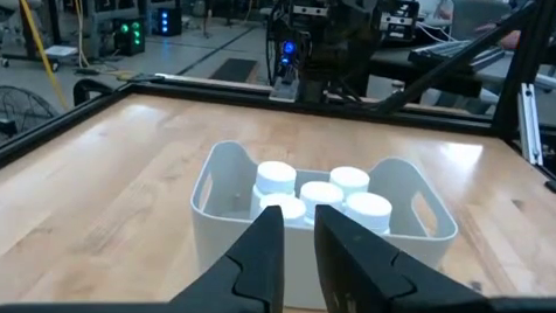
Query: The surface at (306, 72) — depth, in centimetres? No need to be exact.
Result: 72cm
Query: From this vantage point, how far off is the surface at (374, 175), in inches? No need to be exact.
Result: 15in
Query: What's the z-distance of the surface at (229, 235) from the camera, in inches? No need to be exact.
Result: 10in
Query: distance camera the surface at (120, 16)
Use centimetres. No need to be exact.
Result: 372cm
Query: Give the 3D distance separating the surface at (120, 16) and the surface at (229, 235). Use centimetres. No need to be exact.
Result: 407cm
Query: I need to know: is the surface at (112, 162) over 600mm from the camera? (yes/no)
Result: No
